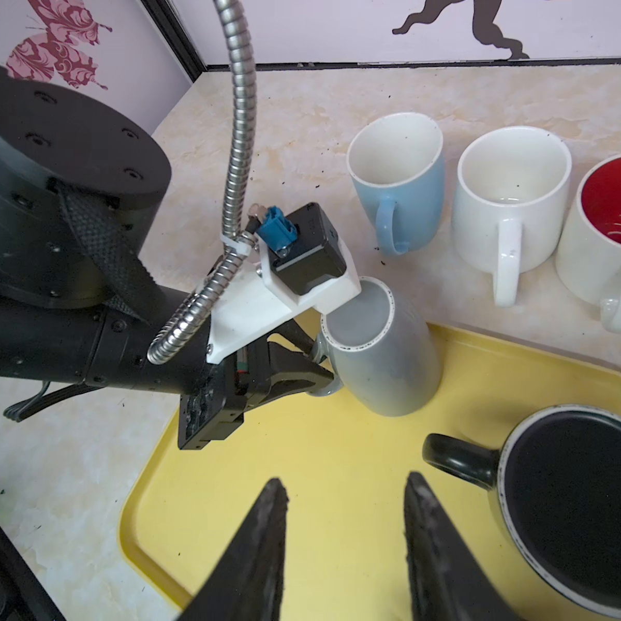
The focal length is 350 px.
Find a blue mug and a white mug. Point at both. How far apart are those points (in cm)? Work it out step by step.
Blue mug: at (396, 149), depth ≈ 33.2 cm
White mug: at (513, 169), depth ≈ 30.7 cm
Difference in the image plane ≈ 10.4 cm
Depth difference = 33.2 - 30.7 = 2.5 cm
Straight-line distance = √(difference in the image plane² + depth difference²) = √(10.4² + 2.5²) = 10.7 cm
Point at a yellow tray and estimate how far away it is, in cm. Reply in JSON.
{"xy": [341, 454], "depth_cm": 29.4}
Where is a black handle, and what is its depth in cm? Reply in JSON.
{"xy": [465, 460], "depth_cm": 19.6}
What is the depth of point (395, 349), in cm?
22.8
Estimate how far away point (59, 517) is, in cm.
34.9
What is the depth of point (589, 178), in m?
0.252
